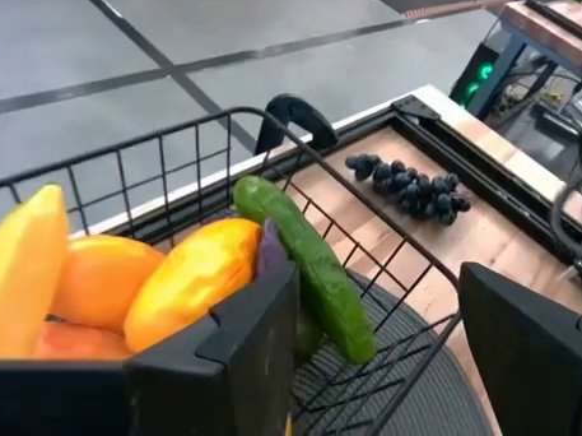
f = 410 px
Prompt: If the banana at pixel 9,277 were picked up and set down right beside the cucumber at pixel 308,270, would it have moved mostly toward the camera or away from the camera?
Response: away from the camera

Prompt: If I exchange the positions of the cucumber at pixel 308,270 and the banana at pixel 9,277, which way does the banana at pixel 9,277 travel in this photo, left or right?
Response: right

Prompt: To grab the cucumber at pixel 308,270 from the side while staying clear of the banana at pixel 9,277, approach from its left or right side, camera's view?
Response: right

